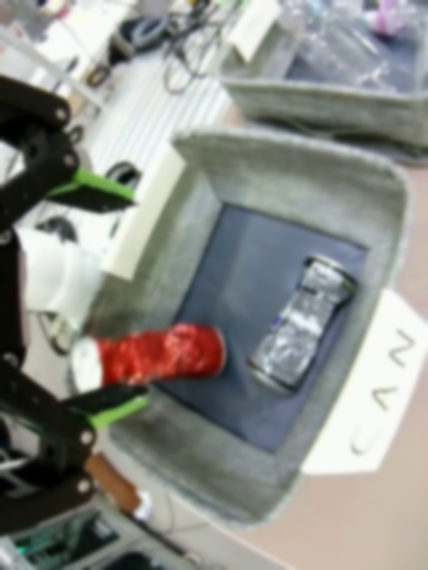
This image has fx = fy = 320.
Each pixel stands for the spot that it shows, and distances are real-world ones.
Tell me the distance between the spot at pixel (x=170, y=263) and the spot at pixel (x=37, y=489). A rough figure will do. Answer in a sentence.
Taking depth into account, the spot at pixel (x=170, y=263) and the spot at pixel (x=37, y=489) are 11in apart.
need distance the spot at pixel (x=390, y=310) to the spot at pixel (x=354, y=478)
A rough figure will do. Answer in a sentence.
From the spot at pixel (x=390, y=310) to the spot at pixel (x=354, y=478) it is 7in.
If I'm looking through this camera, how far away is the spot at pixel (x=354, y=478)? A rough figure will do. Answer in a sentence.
The estimated depth of the spot at pixel (x=354, y=478) from the camera is 9in.
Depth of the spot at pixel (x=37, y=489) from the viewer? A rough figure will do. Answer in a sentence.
The estimated depth of the spot at pixel (x=37, y=489) from the camera is 3in.
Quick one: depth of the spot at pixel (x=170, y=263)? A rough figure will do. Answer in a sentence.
The z-distance from the camera to the spot at pixel (x=170, y=263) is 13in.
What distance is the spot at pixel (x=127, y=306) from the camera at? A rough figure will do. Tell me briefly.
The camera depth at the spot at pixel (x=127, y=306) is 13in.
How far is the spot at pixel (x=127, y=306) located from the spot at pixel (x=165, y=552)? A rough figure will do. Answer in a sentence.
The spot at pixel (x=127, y=306) and the spot at pixel (x=165, y=552) are 53in apart.
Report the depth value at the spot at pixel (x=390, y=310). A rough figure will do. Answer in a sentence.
The distance between the camera and the spot at pixel (x=390, y=310) comes out to 7in.
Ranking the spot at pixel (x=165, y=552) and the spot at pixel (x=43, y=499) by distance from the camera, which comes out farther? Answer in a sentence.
Between the spot at pixel (x=165, y=552) and the spot at pixel (x=43, y=499), the one lying at greater depth is the spot at pixel (x=165, y=552).
